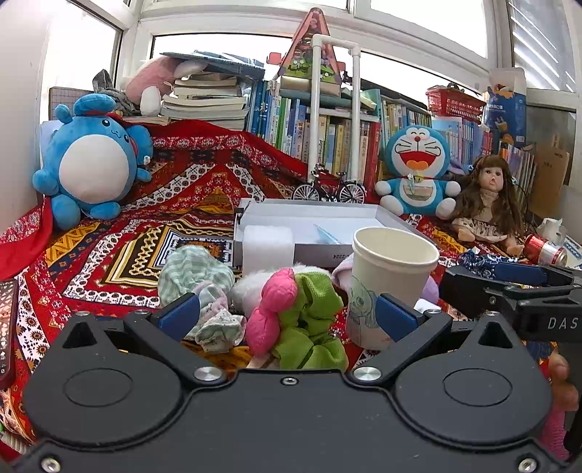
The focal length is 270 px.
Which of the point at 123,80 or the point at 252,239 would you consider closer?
the point at 252,239

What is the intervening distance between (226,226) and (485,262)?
1.362 ft

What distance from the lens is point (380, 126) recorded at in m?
0.652

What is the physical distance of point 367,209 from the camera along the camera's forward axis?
1.886ft

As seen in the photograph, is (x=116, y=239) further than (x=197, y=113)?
No

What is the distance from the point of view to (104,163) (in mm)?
396

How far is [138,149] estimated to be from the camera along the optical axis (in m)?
0.485

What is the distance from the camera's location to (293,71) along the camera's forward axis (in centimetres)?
64.4

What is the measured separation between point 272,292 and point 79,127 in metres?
0.454

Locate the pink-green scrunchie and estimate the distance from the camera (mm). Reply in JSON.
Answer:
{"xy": [295, 317], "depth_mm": 202}

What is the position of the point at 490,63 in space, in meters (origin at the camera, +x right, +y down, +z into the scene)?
(0.864, -0.711, 0.750)

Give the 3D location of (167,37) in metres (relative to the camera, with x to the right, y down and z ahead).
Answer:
(-0.399, -0.631, 0.661)

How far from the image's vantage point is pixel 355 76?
613 mm

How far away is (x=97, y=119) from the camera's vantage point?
15.16 inches

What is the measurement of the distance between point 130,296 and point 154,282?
3.6cm

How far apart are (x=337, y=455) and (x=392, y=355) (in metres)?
0.037

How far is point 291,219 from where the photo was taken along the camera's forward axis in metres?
0.534
